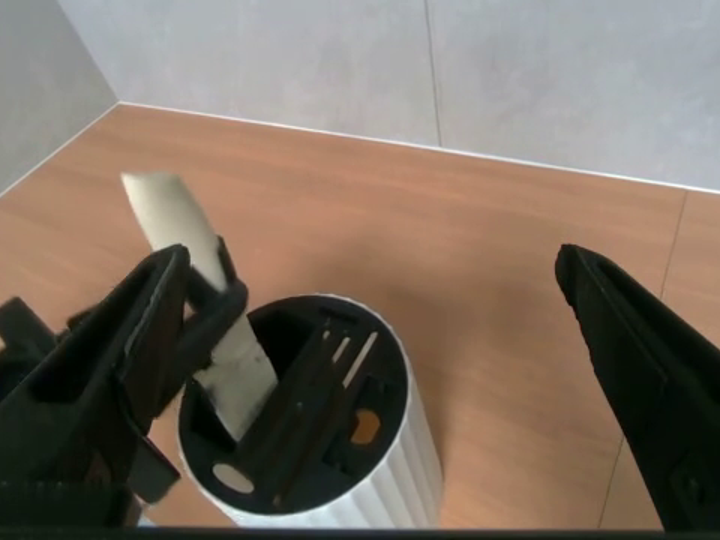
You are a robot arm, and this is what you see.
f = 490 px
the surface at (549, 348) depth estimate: 50.3 centimetres.
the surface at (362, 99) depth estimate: 70.6 centimetres.
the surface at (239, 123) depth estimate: 89.0 centimetres.
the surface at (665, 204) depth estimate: 55.0 centimetres.
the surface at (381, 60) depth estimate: 64.1 centimetres.
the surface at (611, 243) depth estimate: 53.8 centimetres.
